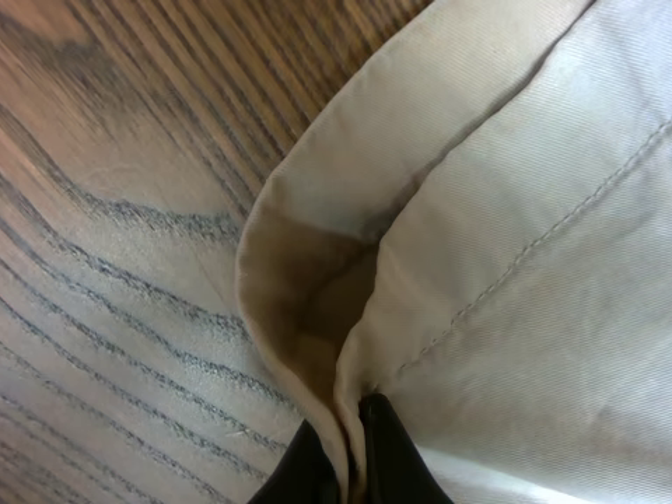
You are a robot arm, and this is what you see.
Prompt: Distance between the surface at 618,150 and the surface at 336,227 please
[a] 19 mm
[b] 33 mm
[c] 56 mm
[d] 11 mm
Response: c

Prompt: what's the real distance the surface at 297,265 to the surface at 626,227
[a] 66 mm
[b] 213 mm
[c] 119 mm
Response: a

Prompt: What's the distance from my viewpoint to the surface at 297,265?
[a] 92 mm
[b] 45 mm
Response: a

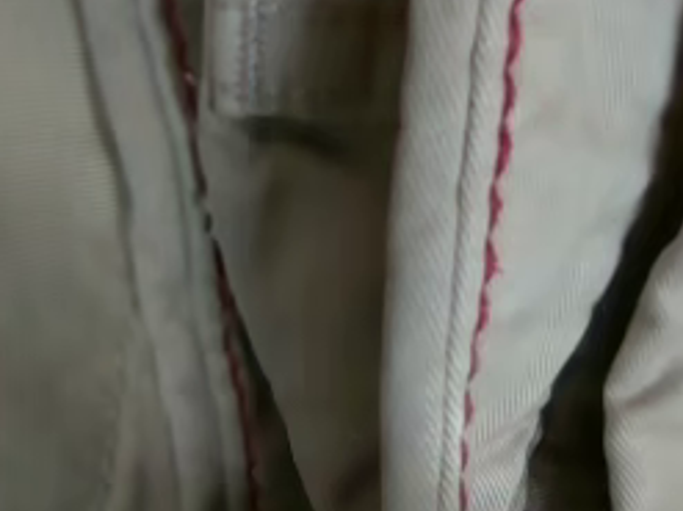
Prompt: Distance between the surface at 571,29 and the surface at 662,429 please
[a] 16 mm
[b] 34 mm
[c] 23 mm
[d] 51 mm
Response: d

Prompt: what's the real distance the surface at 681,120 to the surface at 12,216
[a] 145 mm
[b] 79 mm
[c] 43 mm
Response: b

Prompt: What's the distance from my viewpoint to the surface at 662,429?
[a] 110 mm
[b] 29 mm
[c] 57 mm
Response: a

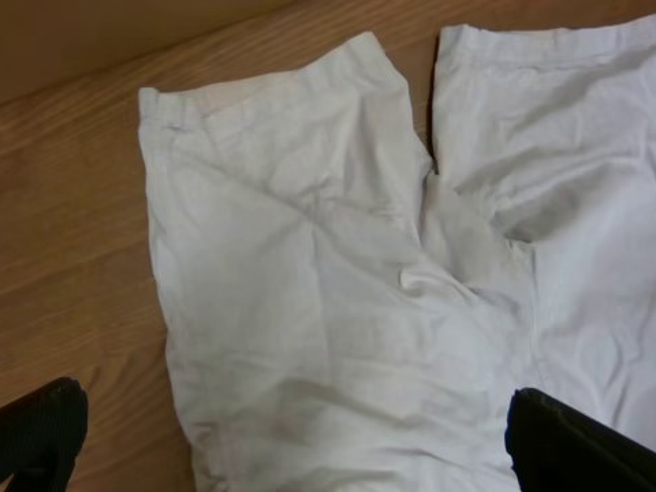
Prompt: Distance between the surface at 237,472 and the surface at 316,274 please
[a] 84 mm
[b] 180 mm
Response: b

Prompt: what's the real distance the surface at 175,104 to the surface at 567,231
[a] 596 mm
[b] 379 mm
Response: b

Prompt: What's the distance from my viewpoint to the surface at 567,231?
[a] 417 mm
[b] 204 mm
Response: a

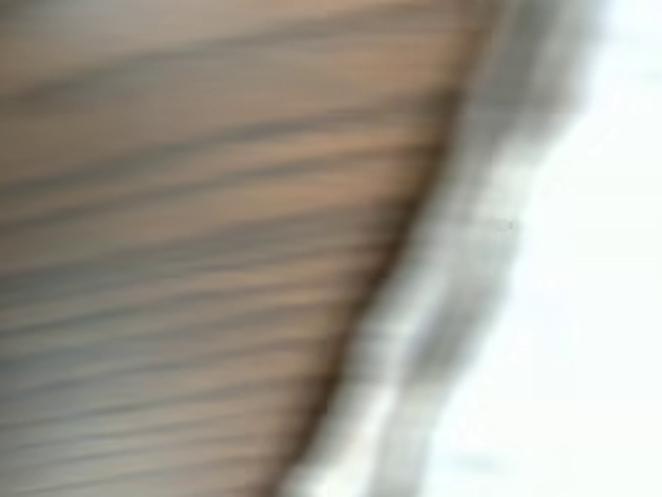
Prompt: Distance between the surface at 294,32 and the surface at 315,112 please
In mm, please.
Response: 14 mm

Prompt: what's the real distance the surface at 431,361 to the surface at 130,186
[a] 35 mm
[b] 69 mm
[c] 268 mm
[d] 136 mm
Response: b

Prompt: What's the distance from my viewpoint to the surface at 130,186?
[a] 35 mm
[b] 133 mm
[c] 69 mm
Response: b

